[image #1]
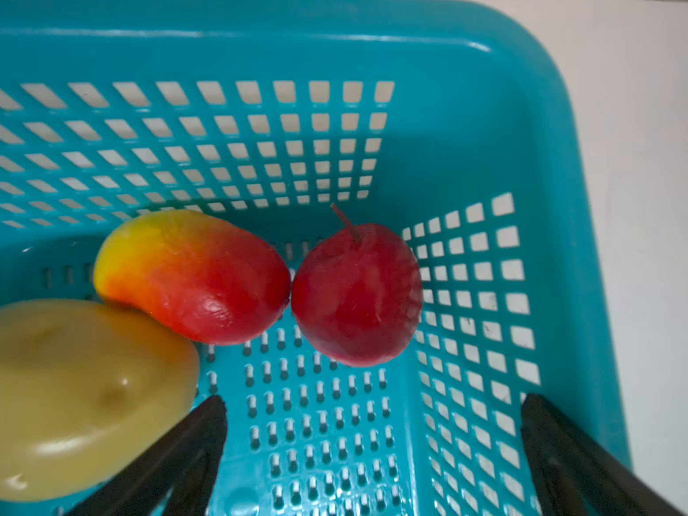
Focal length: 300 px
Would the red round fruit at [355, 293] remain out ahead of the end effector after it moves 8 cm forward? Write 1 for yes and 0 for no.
0

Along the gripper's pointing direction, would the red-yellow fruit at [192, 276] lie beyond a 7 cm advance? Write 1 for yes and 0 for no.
0

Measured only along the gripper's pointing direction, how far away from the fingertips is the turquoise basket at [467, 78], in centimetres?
3.6 cm more.

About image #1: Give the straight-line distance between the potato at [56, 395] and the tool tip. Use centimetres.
Something like 11.2 cm.

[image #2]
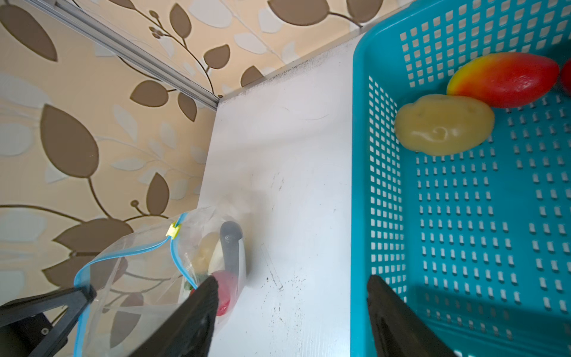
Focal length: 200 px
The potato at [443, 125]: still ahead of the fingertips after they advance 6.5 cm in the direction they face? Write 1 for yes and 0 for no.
1

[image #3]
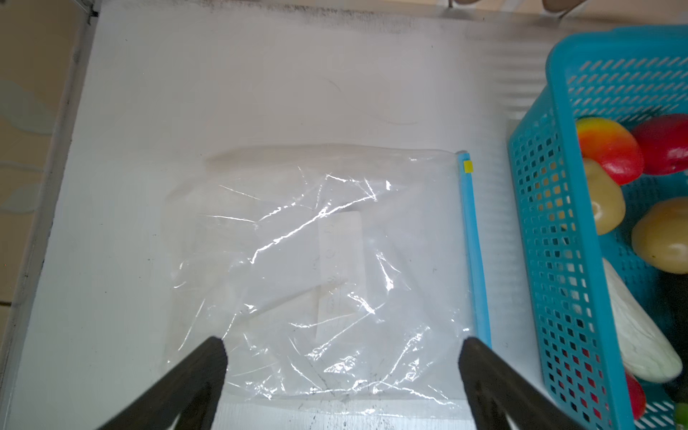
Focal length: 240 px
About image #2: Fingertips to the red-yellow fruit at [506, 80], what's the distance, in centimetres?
About 27.8 cm from the red-yellow fruit at [506, 80].

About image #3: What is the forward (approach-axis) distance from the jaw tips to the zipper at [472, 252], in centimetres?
Close to 16.4 cm.

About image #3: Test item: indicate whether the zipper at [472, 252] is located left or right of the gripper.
Right, no doubt.

